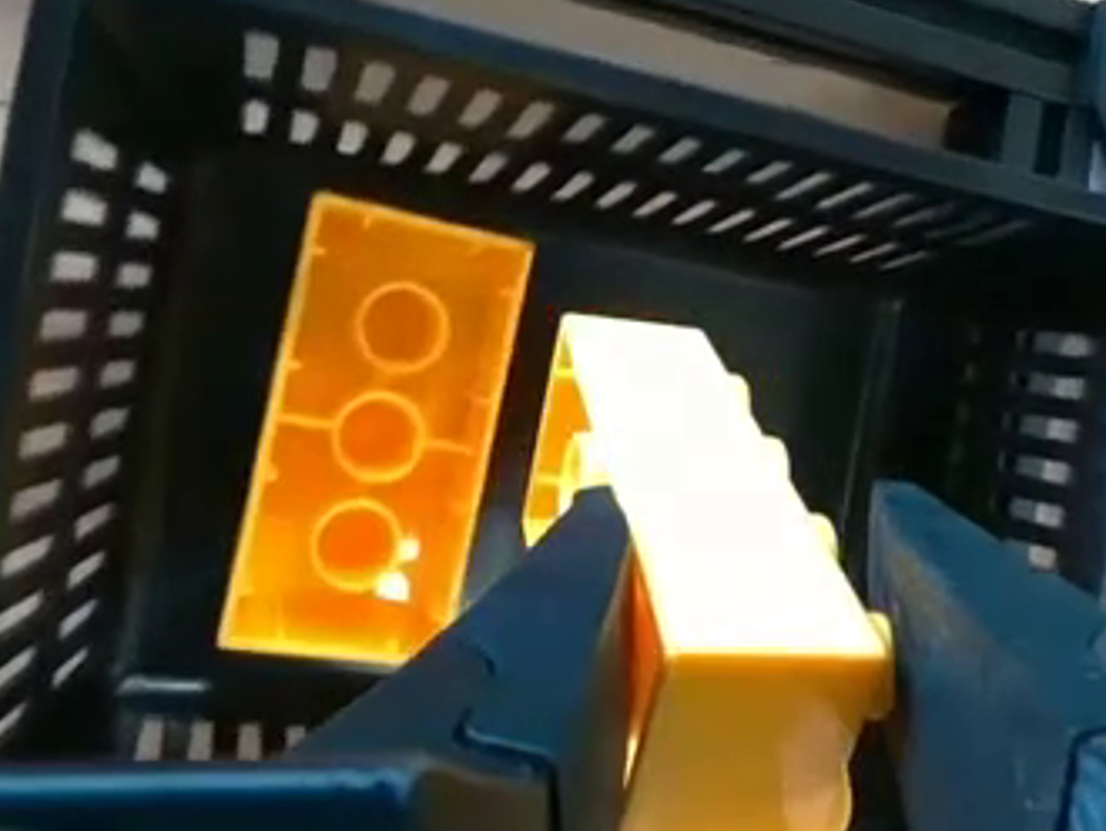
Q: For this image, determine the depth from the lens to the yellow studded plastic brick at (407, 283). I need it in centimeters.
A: 15.8 centimeters
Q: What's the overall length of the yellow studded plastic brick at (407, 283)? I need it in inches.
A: 2.5 inches
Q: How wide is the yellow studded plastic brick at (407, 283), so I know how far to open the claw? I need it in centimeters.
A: 3.2 centimeters
